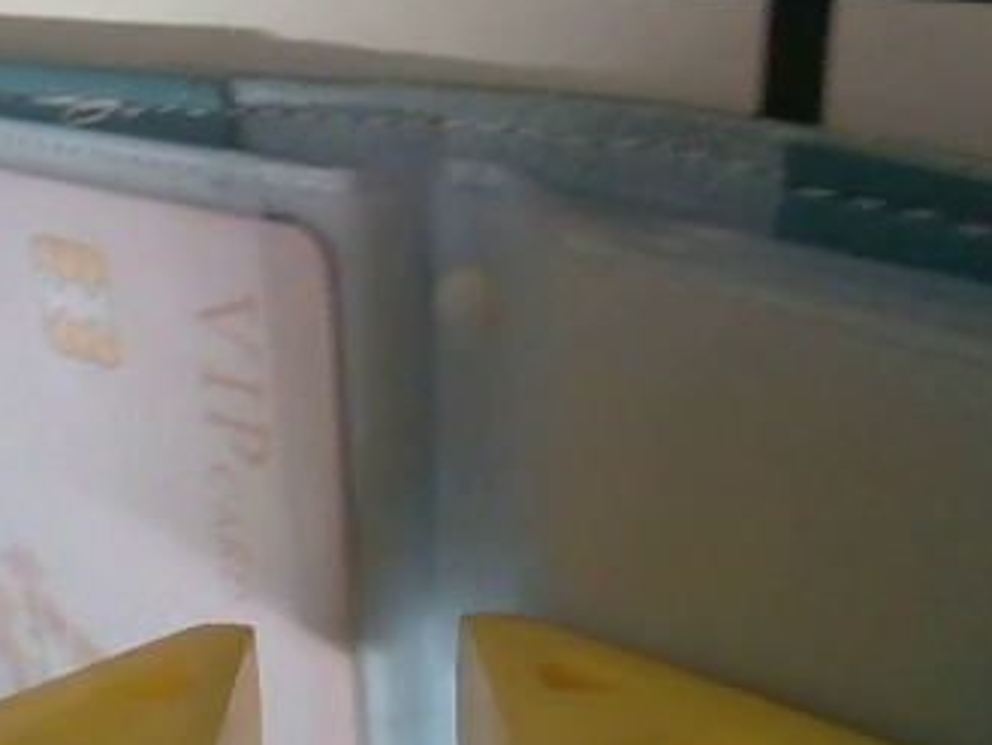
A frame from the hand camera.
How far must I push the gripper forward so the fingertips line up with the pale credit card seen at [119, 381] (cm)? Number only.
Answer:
2.0
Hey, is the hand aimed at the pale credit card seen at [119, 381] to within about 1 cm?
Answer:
no
